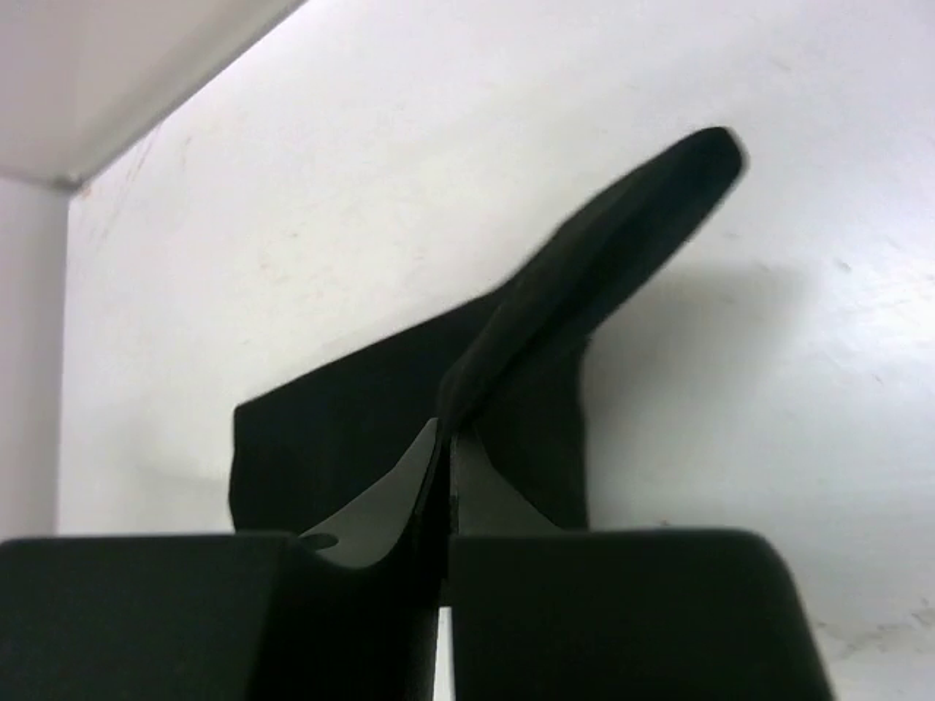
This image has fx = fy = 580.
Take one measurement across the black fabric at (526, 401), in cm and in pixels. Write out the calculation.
Physical span ≈ 12.6 cm
Endpoints: (467, 303), (584, 497)
Span in the image = √((584 − 467)² + (497 − 303)²) = 227 px
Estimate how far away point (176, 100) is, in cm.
59.3
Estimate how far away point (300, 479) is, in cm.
40.8
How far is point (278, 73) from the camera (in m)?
0.481
